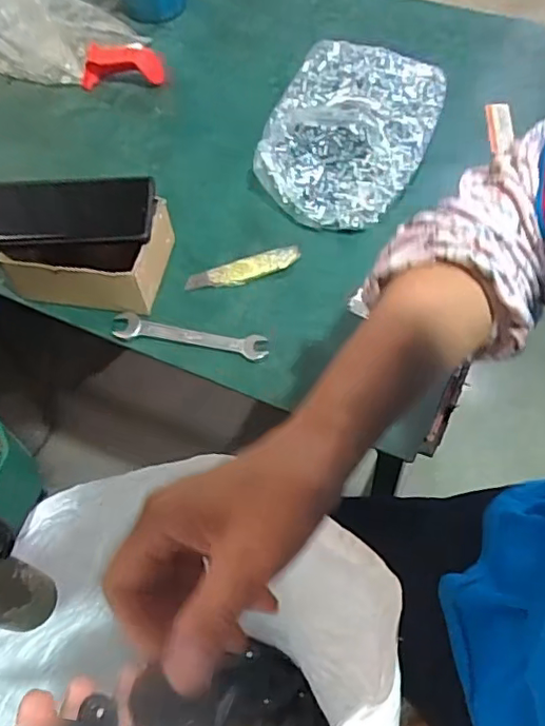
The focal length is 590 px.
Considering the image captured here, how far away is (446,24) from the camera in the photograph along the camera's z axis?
2.596 ft

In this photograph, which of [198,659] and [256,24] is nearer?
[198,659]

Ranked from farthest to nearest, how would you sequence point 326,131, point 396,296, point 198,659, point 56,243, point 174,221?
point 326,131 > point 174,221 > point 56,243 > point 396,296 > point 198,659

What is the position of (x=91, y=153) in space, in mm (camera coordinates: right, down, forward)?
(-180, -202, 645)

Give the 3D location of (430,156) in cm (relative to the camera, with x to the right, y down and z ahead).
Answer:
(16.9, -21.2, 67.0)

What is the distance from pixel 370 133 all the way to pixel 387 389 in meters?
0.436

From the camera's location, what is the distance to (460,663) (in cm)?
39.4

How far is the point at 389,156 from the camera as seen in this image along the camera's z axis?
2.072ft

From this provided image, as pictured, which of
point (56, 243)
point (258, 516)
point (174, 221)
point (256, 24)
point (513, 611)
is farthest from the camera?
point (256, 24)

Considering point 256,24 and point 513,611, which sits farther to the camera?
point 256,24

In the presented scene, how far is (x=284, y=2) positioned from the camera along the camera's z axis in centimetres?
81.9

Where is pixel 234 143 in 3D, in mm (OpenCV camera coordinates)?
(-39, -224, 679)

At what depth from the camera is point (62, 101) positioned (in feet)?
2.261

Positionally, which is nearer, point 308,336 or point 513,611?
point 513,611

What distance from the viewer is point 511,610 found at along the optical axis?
0.363m

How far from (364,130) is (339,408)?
0.455 m

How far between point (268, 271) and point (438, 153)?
252 mm

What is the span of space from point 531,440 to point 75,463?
0.905 m

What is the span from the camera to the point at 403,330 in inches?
11.52

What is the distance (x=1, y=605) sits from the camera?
0.970 feet

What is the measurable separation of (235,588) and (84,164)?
534mm

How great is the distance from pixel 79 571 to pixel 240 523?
0.365 metres

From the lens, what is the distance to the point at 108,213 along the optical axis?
0.521 m
